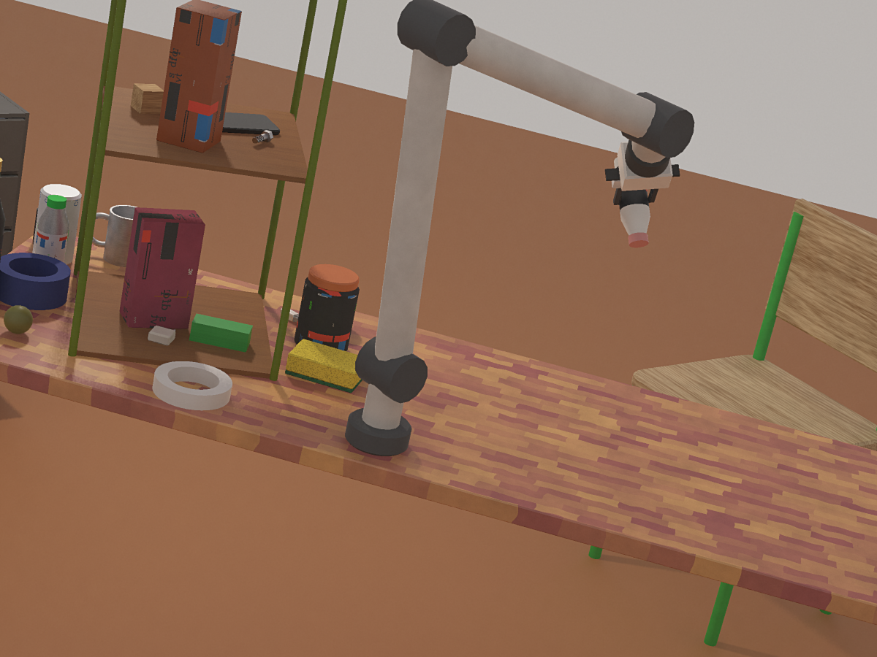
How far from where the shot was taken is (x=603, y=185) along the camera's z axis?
7.16m

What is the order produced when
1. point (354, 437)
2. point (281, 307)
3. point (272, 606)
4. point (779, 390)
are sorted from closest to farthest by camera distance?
point (354, 437) → point (281, 307) → point (272, 606) → point (779, 390)

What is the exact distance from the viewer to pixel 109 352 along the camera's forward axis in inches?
115.38

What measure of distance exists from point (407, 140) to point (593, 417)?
2.174ft

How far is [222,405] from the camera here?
2853mm

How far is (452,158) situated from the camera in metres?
7.10

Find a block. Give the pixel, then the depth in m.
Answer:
[221,333], 3.020 m

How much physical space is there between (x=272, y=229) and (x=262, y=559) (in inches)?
46.11

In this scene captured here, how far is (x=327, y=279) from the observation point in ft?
10.01

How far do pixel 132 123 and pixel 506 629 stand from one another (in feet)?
5.31

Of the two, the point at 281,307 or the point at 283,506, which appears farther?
the point at 283,506

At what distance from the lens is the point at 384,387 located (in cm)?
276.7

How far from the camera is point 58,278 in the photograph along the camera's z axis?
3.05 meters

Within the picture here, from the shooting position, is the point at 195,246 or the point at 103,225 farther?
the point at 103,225

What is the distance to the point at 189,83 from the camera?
2.84 meters

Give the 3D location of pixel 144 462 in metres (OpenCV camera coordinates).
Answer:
(-0.669, 0.305, 4.478)

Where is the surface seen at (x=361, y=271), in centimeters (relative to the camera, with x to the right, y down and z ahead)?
(-23.0, -17.1, 586.9)

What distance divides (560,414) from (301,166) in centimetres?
56.7
